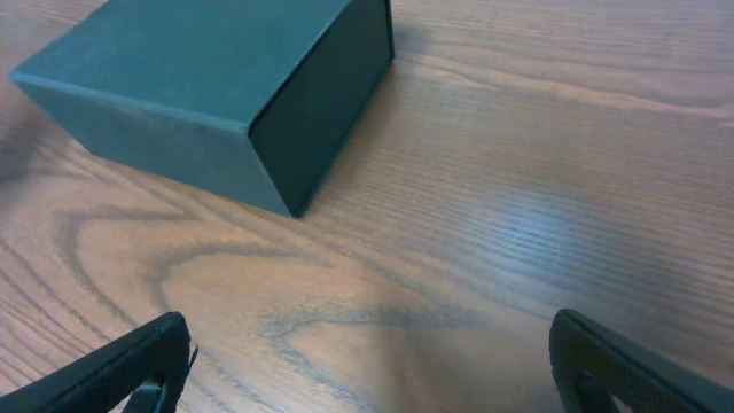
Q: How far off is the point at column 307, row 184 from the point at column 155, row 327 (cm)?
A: They're about 16.6 cm apart.
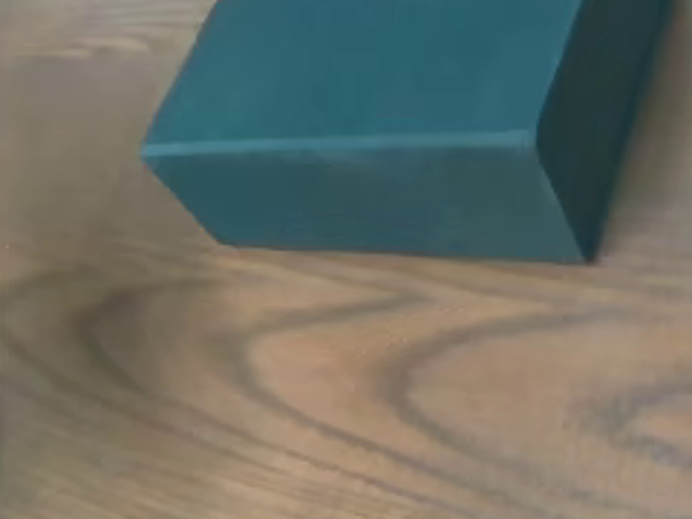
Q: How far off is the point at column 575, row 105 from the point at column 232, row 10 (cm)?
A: They're about 19.5 cm apart.
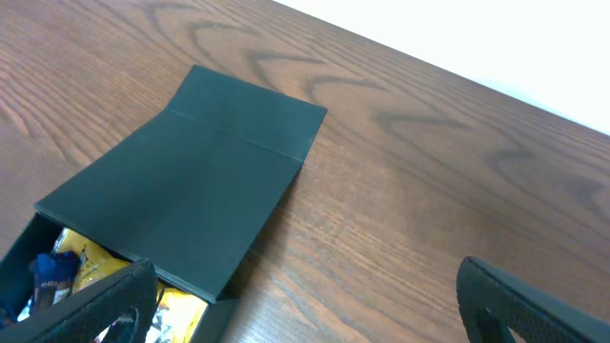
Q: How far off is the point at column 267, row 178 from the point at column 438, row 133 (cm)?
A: They're about 21.2 cm apart.
